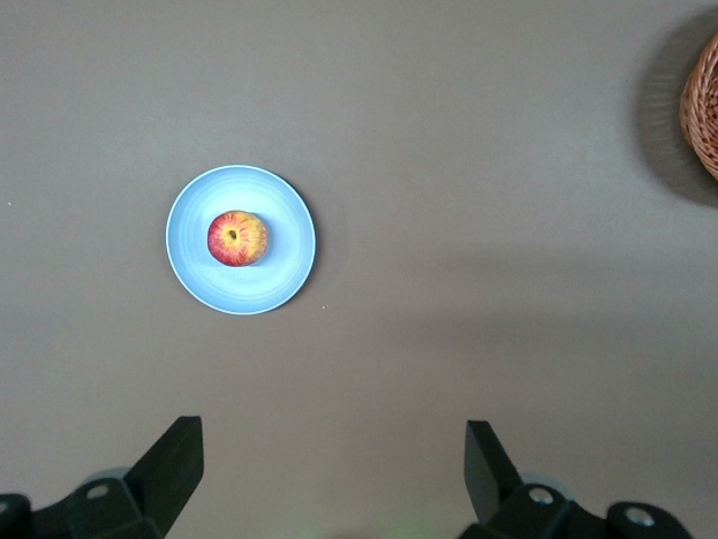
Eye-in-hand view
Work out how far the light blue plate at (198, 272) is from the camera's viewpoint.
Answer: around 617mm
Let me check the distance from pixel (59, 101) to the red-and-yellow apple at (239, 240).
Answer: around 314mm
quick q: the red-and-yellow apple at (239, 240) under 930mm from the cam? (yes/no)
Answer: yes
Measure the light blue plate at (198, 272) to pixel (647, 517), straight line.
Answer: around 597mm
